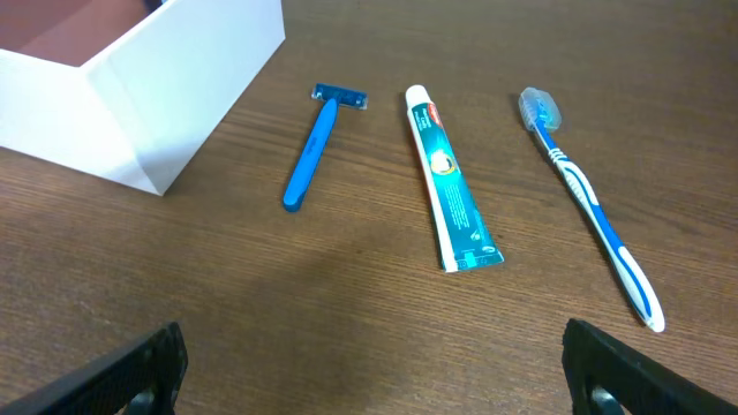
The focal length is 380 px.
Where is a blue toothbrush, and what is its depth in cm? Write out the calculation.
Position in the image: (539, 111)
Opposite edges: (526, 88), (655, 331)
Size in pixels = √((655 - 526)² + (331 - 88)²) = 275 px
Actual size ≈ 19.1 cm
Distance from the camera = focal length × actual size / size in pixels = 380 × 19.1 / 275 = 26.4 cm
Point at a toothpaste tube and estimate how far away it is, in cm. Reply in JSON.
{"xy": [469, 251], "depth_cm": 21.6}
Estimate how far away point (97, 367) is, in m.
0.069
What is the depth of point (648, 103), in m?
0.322
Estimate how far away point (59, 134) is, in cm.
21.0
